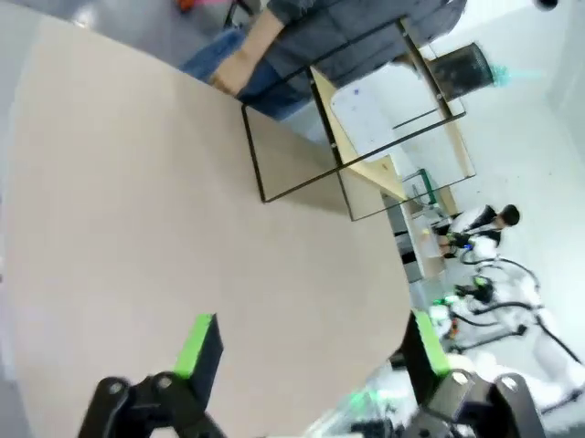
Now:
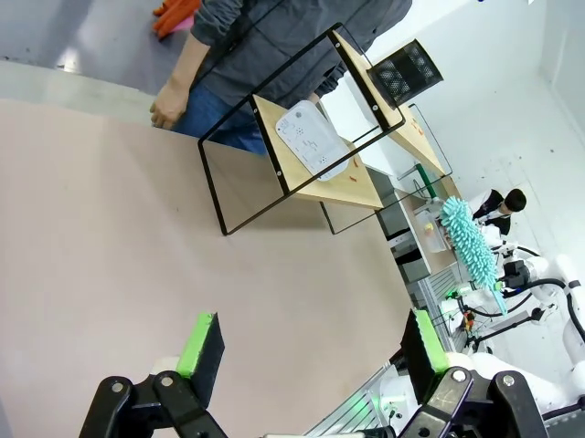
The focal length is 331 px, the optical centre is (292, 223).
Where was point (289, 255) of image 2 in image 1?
[316, 234]
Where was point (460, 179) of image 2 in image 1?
[457, 191]
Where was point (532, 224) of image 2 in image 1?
[520, 242]
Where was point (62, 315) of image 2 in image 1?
[97, 262]
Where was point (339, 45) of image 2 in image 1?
[406, 34]
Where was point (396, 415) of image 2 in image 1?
[390, 409]
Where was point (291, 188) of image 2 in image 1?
[344, 161]
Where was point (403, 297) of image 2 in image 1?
[404, 296]
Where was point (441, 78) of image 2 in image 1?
[491, 82]
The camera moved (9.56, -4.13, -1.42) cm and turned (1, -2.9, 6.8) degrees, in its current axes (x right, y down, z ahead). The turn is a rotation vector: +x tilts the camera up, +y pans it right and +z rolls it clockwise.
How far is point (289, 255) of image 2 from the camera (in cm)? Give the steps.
Same point in image 1: (316, 234)
Lens distortion: small
With the camera's turn undone = (316, 234) rotated by (-1, 2.9, -6.8) degrees = (334, 236)
Disparity in x = 334 - 289 = 45 px
Pixels from centre = 334 - 292 = 42 px
Depth = (focal length * move right - pixels from centre * move ahead) / disparity = (331 * 9.56 - 42 * (-1.42)) / 45 = (3164.36 - (-59.64)) / 45 = 3224 / 45 = 71.6 cm
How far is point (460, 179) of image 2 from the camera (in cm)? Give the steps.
Same point in image 1: (457, 191)
Lens distortion: too large to triangulate
Estimated depth ≈ 324.1 cm
